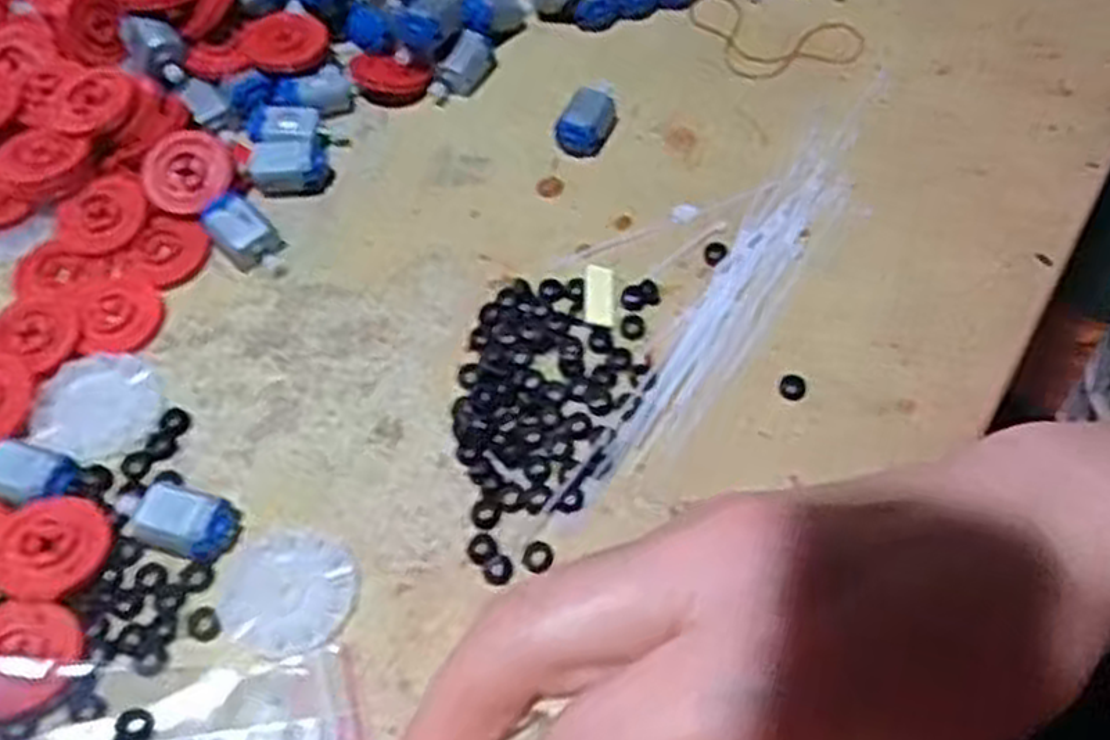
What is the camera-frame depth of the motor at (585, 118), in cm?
46.0
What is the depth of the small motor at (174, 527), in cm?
34.6
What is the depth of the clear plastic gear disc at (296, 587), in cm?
34.1
